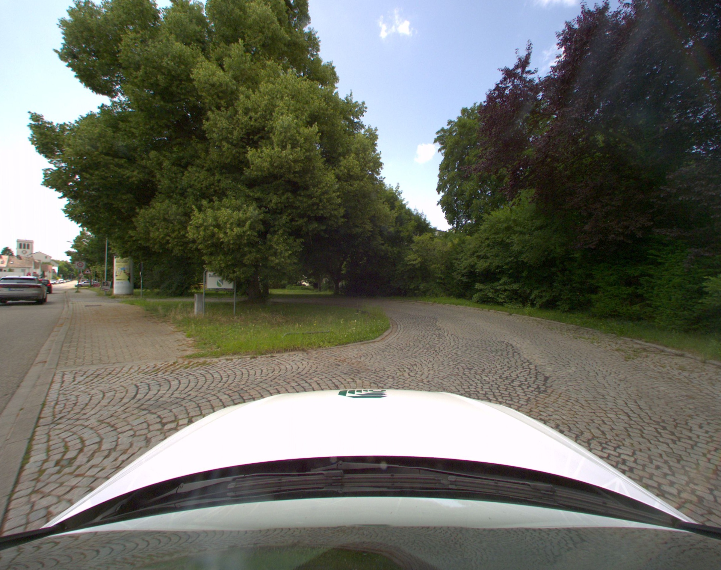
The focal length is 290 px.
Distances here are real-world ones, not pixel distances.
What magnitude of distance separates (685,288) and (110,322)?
53.3ft

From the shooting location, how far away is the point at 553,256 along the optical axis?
12970 millimetres

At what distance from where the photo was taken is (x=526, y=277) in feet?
46.7

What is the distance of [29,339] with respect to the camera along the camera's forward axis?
684 centimetres

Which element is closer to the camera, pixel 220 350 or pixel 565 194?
pixel 220 350

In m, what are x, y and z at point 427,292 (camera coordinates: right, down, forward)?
(4.93, 0.53, 21.47)

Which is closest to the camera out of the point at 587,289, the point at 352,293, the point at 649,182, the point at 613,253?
the point at 649,182

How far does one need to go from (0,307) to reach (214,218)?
45.6ft

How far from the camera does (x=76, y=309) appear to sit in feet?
40.5

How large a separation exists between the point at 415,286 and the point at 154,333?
17.3 metres

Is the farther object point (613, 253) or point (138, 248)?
point (138, 248)

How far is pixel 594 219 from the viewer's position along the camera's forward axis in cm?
942

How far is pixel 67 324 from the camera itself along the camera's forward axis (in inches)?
331

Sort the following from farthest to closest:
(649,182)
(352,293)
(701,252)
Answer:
(352,293) > (649,182) > (701,252)

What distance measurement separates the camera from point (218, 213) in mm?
9225

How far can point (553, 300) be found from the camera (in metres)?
13.6

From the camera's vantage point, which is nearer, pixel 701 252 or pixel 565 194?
pixel 701 252

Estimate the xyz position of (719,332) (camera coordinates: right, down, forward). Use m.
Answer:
(8.56, 1.12, 7.03)

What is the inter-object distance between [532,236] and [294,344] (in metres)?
9.77

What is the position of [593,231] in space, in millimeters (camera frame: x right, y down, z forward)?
(7330, -1681, 9192)

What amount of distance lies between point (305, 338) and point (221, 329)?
2.53 metres

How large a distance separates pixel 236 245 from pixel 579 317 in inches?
485

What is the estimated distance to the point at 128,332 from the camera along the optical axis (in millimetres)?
7525
